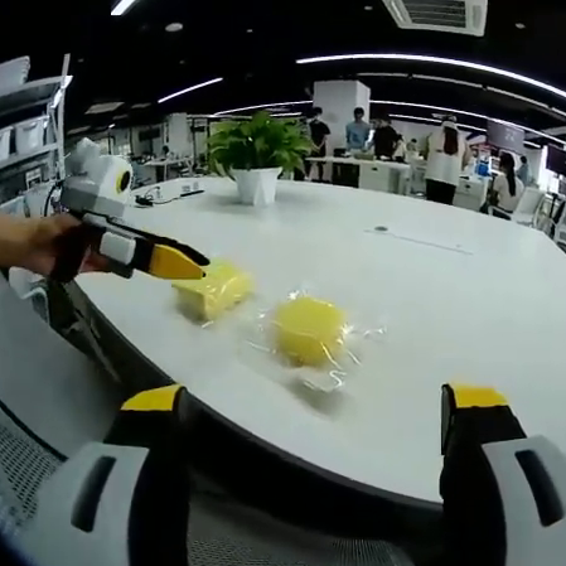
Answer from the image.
Weighing the potted plant at [252, 150] against the yellow squarish silicone block at [308, 322] for camera distance, the nearer is the yellow squarish silicone block.
The real-world width of the yellow squarish silicone block at [308, 322] is close to 6.8 cm.
